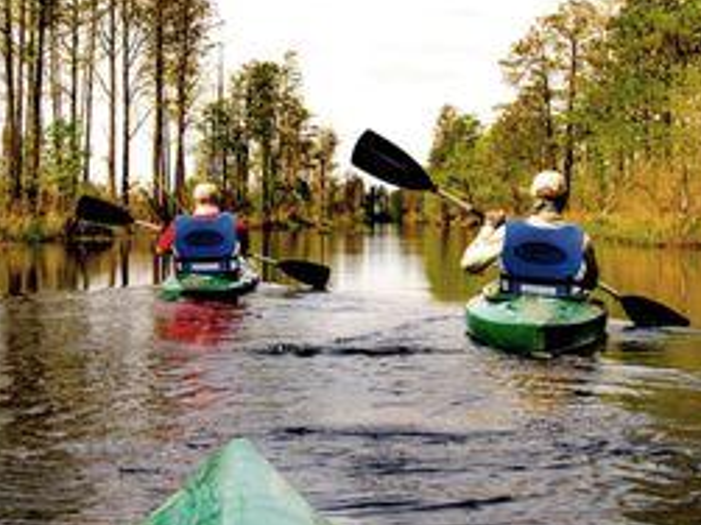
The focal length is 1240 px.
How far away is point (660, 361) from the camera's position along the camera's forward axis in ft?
39.2

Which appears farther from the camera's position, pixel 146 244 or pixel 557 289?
pixel 146 244

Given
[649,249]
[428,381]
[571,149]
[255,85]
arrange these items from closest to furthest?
[428,381]
[649,249]
[571,149]
[255,85]

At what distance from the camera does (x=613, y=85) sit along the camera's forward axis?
57.4m

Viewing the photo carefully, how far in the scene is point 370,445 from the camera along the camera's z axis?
8089 millimetres

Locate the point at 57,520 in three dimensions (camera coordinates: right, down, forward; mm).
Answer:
(-1444, 1267, 6255)

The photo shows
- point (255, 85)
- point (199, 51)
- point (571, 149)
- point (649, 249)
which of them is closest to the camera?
point (649, 249)

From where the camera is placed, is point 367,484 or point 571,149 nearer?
point 367,484

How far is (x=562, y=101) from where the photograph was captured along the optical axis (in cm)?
6914

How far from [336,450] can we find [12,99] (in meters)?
33.8

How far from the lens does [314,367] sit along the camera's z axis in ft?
37.9

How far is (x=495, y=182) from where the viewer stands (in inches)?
3109

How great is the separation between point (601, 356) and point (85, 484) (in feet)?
21.3

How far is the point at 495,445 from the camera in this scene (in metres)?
8.08

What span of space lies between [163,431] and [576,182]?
5964cm

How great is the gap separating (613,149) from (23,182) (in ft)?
100.0

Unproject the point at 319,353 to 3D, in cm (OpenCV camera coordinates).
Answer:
(-30, 90, 1251)

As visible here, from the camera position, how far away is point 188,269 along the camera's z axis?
1721 centimetres

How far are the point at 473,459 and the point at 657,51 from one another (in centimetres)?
2620

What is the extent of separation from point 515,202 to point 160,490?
6757 centimetres

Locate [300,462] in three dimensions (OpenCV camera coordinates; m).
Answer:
(-0.30, 1.20, 7.62)

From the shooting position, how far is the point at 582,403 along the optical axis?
9542mm

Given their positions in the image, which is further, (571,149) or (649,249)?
(571,149)
